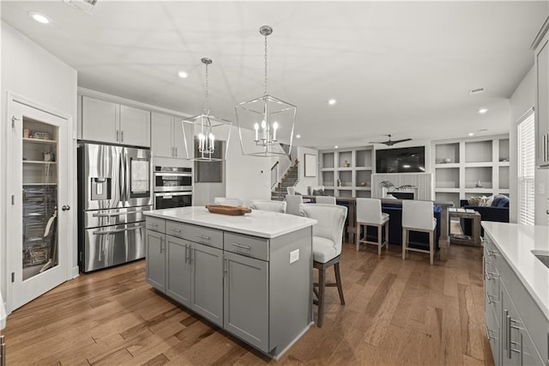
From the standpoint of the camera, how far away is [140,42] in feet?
8.16

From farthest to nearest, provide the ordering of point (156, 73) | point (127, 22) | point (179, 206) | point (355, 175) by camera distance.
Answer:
point (355, 175)
point (179, 206)
point (156, 73)
point (127, 22)

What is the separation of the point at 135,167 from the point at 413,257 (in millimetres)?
4822

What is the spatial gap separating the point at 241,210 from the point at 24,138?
2.38 m

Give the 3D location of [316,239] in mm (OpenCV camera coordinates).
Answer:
(434, 575, 2545)

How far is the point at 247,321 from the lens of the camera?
74.0 inches

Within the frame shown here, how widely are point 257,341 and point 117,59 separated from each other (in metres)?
3.22

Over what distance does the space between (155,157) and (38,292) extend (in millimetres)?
2352

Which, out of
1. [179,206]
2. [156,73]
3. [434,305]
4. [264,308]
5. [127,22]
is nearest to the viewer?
[264,308]

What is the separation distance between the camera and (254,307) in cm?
183

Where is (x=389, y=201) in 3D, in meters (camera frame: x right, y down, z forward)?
(2.17, 0.35, 4.71)

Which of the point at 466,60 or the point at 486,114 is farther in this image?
the point at 486,114

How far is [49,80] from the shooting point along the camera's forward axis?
2.83 m

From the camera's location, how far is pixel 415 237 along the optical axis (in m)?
4.70

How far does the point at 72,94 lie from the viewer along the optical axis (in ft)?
10.5

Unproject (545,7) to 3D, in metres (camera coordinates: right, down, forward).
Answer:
(2.12, -1.37, 1.94)

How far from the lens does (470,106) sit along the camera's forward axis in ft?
14.9

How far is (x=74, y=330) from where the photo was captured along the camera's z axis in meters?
2.19

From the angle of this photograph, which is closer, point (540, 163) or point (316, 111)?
point (540, 163)

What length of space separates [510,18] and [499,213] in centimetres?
423

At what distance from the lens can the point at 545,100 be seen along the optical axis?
1765mm

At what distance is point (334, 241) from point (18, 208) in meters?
3.17

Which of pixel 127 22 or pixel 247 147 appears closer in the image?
pixel 127 22
